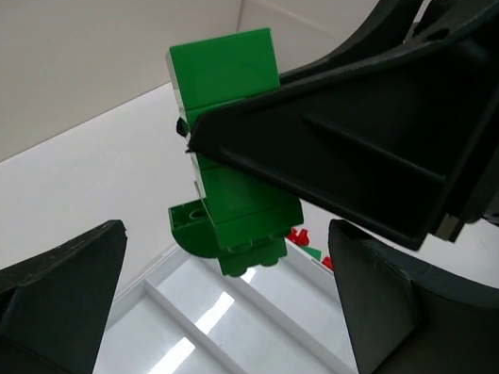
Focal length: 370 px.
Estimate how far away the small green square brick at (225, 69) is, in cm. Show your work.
Real span ≈ 3.4 cm
Edge pixels: (172, 80), (275, 59)
Span in the image = √((275 - 172)² + (80 - 59)²) = 105 px
Depth = focal length · real span / span in the image = 370 · 3.4 / 105 = 12.0 cm
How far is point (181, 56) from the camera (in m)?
0.119
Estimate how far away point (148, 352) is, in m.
0.406
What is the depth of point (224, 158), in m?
0.117
